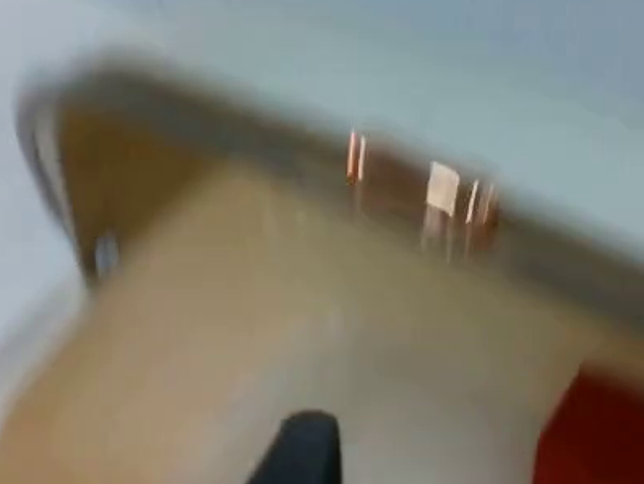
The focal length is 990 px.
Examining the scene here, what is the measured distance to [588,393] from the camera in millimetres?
442

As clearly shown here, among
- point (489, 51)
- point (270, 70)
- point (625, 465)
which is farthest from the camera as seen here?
point (270, 70)

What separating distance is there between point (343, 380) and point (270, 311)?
0.06 metres

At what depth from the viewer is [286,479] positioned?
0.312 ft

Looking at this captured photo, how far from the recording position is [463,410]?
1.632 feet

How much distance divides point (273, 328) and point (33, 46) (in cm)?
36.6

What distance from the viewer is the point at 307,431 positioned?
0.11 m

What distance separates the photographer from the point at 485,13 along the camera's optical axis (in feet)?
1.90

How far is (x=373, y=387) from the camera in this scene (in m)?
0.51

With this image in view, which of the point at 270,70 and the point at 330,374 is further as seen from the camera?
the point at 270,70

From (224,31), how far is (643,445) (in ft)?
1.48

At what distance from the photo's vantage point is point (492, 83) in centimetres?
61.3

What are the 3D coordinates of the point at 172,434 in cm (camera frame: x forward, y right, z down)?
(49.6, -7.3, 9.4)

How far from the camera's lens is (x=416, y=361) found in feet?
1.71

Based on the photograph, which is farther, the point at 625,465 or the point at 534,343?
the point at 534,343

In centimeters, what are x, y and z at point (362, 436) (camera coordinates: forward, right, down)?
(49.4, 2.0, 9.6)

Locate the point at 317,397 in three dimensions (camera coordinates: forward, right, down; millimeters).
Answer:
(513, -2, 80)

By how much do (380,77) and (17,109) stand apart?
0.26m

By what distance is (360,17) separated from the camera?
64.3 cm

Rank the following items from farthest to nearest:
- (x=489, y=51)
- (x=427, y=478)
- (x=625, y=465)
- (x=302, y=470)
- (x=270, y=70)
(x=270, y=70) > (x=489, y=51) > (x=427, y=478) > (x=625, y=465) > (x=302, y=470)

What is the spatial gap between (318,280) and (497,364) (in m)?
0.11

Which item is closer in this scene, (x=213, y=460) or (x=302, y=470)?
(x=302, y=470)
